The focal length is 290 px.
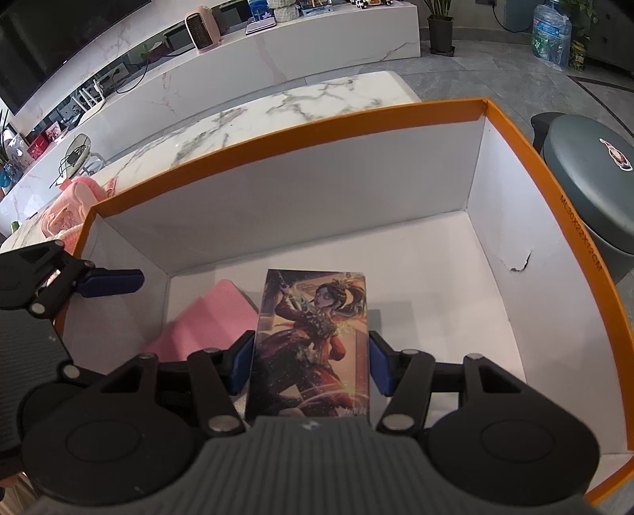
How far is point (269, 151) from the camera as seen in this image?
0.171 m

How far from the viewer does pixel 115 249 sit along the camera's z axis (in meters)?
0.205

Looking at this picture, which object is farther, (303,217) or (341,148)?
(303,217)

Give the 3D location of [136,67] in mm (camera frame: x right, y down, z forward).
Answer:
(-1007, -1141, 1181)

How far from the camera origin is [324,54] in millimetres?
1160

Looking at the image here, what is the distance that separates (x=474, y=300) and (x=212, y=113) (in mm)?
1471

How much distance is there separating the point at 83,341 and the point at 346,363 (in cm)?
17.5

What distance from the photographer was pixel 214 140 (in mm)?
386

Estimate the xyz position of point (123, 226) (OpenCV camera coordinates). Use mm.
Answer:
(-148, -32, 197)

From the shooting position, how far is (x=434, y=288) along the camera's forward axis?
0.690 feet

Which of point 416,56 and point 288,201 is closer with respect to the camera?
point 288,201

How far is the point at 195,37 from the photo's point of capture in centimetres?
97.0

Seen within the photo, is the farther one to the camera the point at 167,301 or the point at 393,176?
the point at 167,301

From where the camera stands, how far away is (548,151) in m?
0.288

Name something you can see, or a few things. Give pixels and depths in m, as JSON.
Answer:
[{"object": "orange-rimmed cardboard box", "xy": [515, 253], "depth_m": 0.153}, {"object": "illustrated card box", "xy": [312, 340], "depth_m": 0.129}, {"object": "pink folded cloth", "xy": [206, 321], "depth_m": 0.217}]

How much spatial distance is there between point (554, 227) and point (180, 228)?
0.244 metres

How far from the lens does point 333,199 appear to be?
0.219 m

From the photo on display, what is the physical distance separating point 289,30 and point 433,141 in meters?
1.315
